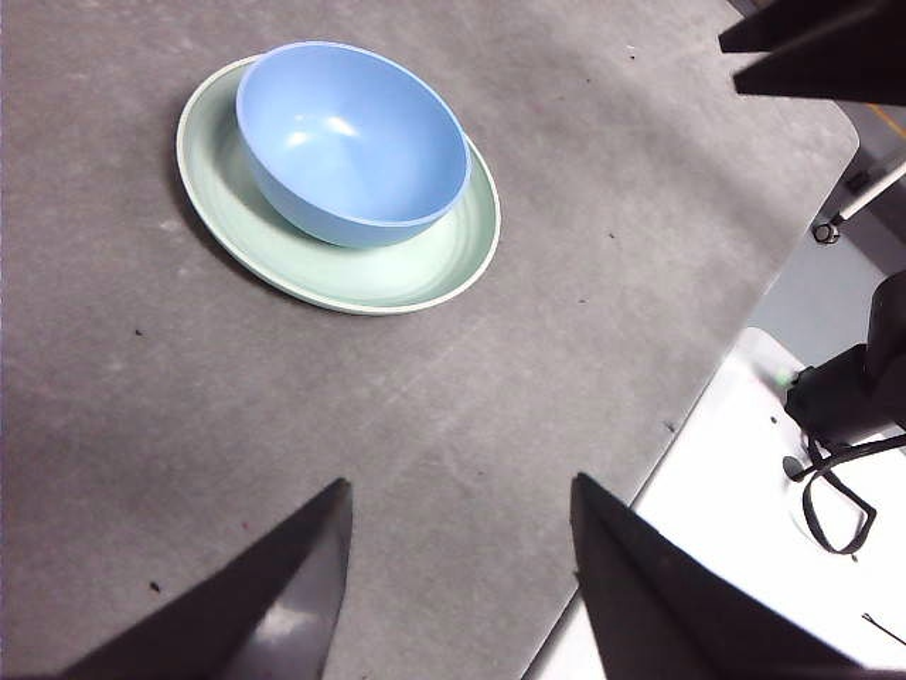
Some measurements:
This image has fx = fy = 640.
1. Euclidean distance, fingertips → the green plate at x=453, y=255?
31.7 centimeters.
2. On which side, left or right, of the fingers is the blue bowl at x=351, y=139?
Left.
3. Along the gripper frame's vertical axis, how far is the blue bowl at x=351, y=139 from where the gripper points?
Up: 4.6 centimeters.
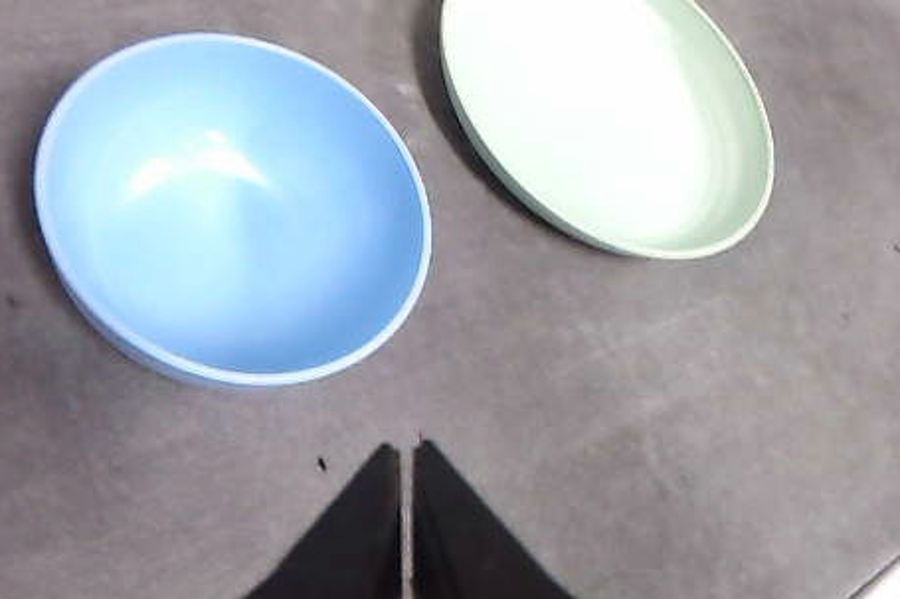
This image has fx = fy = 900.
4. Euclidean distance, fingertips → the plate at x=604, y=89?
40.3 centimeters.
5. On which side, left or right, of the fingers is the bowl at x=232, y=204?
Left.
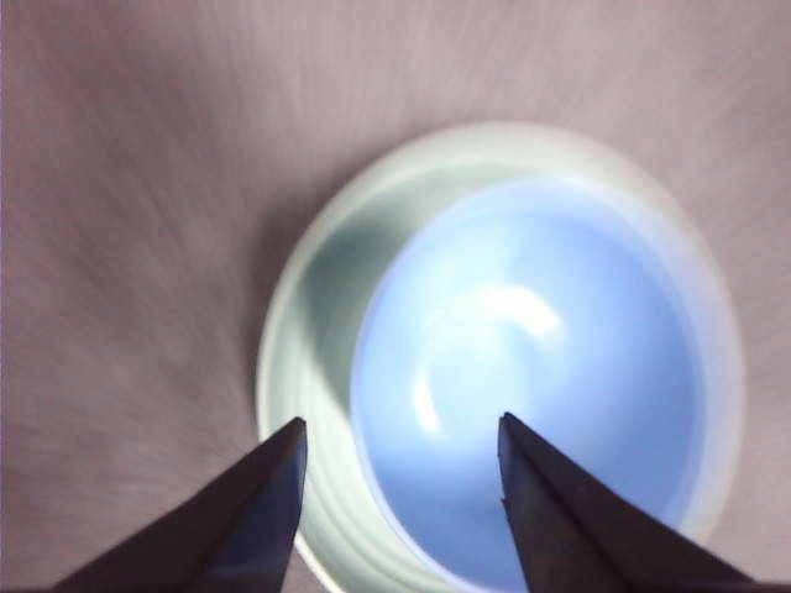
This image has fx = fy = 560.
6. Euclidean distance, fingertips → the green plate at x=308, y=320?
10.0 centimeters.
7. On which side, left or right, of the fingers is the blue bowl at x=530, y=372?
Right.
